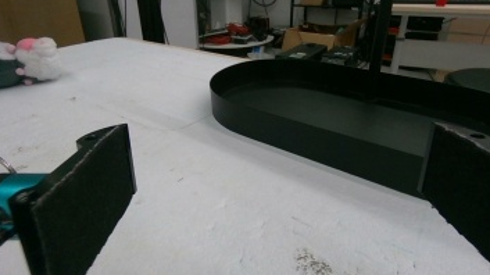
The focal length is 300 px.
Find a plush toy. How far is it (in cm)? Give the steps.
Position in the image: (2, 64)
Edges: (3, 43), (6, 87)
Span in pixels = sqrt((6 - 3)^2 + (87 - 43)^2) = 44 px
True span: about 5.6 cm
Depth = focal length * true span / span in pixels = 300 * 5.6 / 44 = 38.2 cm
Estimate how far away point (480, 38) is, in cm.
165.5
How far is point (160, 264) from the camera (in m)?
0.153
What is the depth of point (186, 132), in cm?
27.7
